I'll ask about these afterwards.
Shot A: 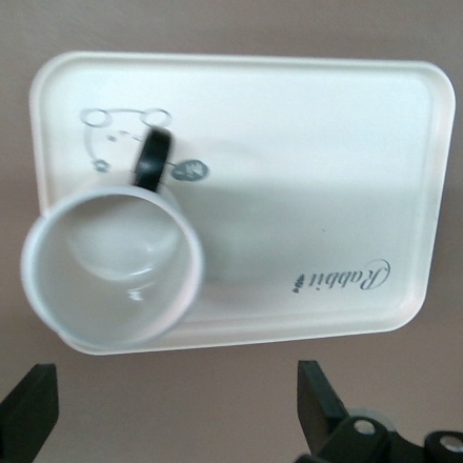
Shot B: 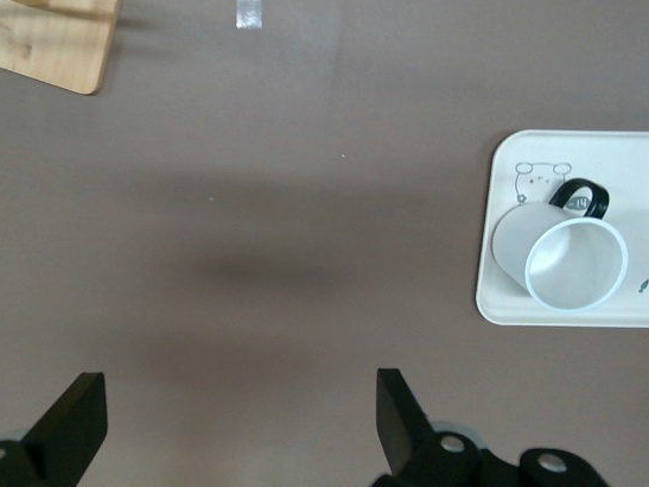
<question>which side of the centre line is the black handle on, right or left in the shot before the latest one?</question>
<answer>left</answer>
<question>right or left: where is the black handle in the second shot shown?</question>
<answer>right</answer>
